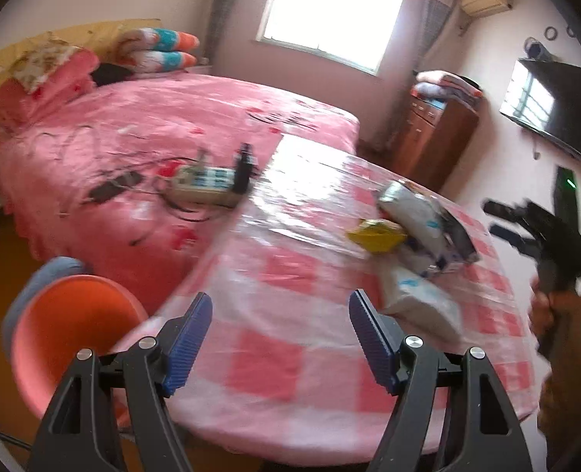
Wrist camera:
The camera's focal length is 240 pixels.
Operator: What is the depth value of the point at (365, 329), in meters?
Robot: 0.098 m.
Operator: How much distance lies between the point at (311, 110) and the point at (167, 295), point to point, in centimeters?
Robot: 128.7 cm.
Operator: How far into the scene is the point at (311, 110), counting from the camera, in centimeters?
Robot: 125.0 cm.
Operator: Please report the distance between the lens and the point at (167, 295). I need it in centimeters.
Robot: 31.3 cm.
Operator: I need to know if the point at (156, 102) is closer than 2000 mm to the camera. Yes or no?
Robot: Yes.
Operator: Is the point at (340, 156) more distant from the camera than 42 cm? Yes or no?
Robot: Yes.
